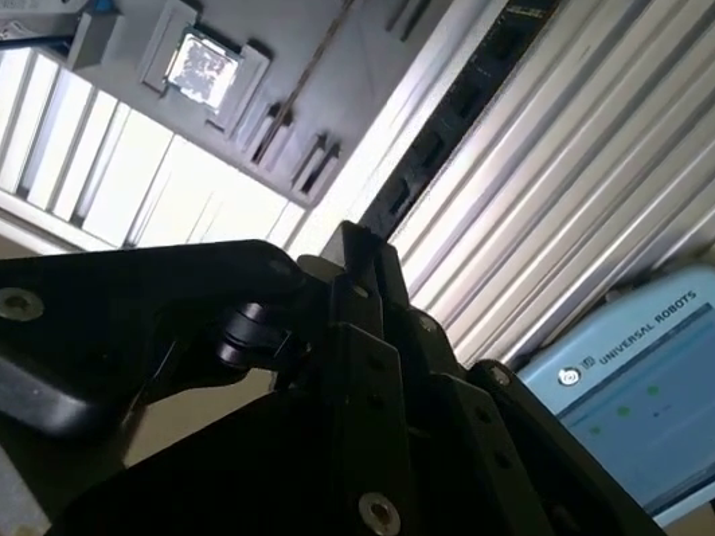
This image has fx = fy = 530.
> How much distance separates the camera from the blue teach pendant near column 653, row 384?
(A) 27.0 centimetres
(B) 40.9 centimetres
(B)
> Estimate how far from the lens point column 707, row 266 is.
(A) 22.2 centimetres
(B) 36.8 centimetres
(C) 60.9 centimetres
(B)
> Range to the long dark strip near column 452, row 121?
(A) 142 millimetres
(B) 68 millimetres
(A)
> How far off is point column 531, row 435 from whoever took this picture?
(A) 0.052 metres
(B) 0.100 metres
(B)
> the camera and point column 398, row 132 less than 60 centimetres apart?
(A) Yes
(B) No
(A)
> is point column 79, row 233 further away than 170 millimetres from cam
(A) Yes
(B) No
(A)
